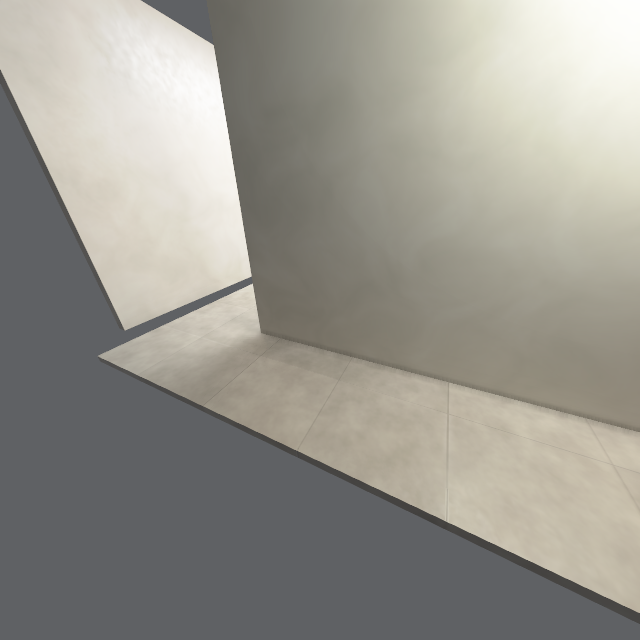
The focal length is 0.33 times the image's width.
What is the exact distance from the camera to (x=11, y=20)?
4.205ft

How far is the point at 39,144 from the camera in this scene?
1445mm

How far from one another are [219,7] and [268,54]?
1.049 feet

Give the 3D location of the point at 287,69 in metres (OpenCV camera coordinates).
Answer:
(-0.149, -1.149, 1.082)

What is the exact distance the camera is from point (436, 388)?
53.64 inches

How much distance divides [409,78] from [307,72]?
45.7 cm

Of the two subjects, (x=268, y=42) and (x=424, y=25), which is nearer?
(x=424, y=25)

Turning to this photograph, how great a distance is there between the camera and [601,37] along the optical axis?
0.702 meters

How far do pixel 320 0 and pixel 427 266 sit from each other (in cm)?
115.9

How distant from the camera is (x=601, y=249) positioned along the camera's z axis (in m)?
0.890

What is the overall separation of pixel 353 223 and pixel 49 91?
6.699ft

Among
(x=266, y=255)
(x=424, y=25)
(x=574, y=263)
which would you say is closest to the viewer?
(x=424, y=25)

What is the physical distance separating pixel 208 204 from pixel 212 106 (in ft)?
3.048

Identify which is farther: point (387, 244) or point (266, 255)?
point (266, 255)

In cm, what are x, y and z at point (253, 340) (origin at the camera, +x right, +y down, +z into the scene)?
(-52.5, 16.2, 186.2)

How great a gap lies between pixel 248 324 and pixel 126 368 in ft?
2.909

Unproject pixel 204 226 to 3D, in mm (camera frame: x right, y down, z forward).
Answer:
(-1246, -1008, 2545)

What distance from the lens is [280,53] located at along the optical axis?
106.8 centimetres

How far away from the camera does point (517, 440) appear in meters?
1.069

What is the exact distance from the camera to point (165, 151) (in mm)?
2072

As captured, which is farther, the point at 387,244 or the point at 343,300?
the point at 343,300

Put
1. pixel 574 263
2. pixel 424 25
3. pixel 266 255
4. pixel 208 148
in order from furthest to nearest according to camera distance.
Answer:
pixel 208 148 → pixel 266 255 → pixel 574 263 → pixel 424 25

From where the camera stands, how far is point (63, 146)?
1534mm
